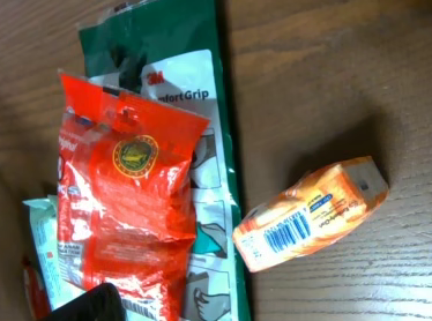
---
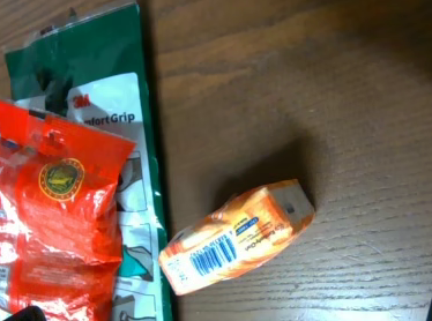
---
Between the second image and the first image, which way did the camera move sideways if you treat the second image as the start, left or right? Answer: Left
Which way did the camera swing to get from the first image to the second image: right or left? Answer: Right
